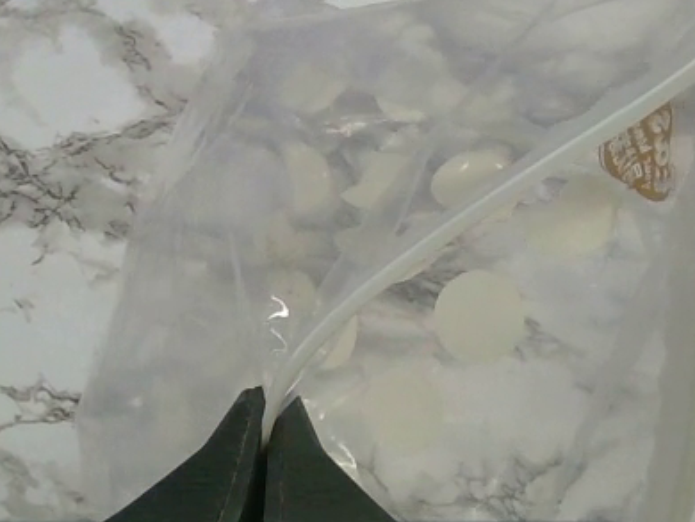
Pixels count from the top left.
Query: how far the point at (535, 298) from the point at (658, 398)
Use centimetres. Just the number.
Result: 6.8
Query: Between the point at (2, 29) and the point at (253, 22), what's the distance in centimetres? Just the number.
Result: 17.8
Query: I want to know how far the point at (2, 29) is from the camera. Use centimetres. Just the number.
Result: 45.5
